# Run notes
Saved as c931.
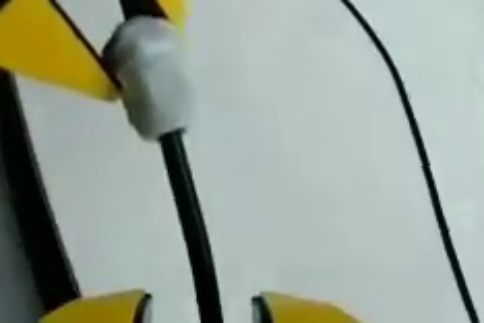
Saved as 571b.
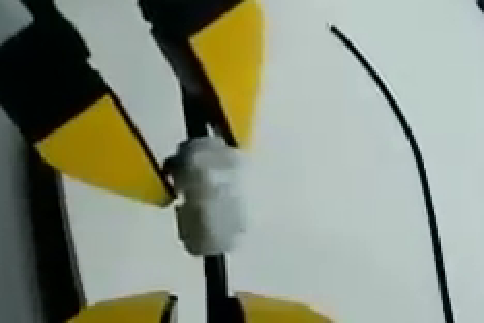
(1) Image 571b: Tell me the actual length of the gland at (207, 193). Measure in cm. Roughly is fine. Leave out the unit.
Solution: 3
